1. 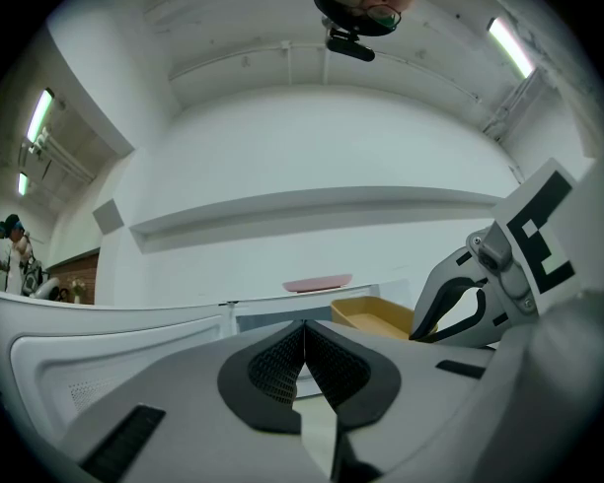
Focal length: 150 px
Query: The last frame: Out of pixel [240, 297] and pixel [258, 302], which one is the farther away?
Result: That's pixel [240, 297].
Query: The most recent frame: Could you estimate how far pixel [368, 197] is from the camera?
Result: It's roughly 81.1cm from the lens.
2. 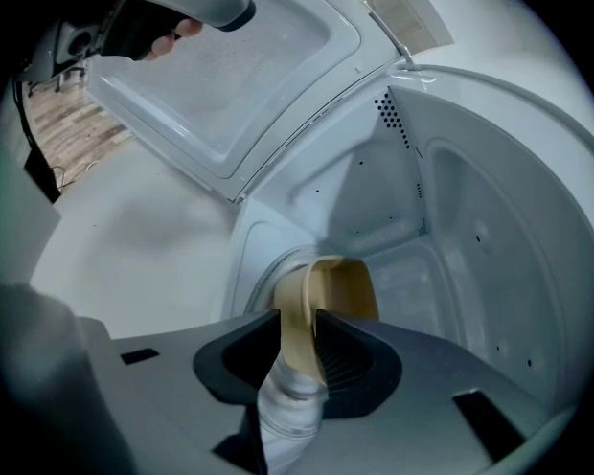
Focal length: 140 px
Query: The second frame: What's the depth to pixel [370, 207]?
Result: I'd say 20.3cm.
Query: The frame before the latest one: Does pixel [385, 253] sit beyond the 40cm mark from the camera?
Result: Yes.
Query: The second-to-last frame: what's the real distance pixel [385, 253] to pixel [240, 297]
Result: They're about 81.3cm apart.
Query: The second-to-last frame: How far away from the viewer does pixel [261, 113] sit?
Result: Pixel [261, 113] sits about 97.8cm away.
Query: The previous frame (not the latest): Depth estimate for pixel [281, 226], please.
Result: Depth: 81.8cm.
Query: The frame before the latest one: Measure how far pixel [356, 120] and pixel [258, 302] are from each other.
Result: ~135.3cm
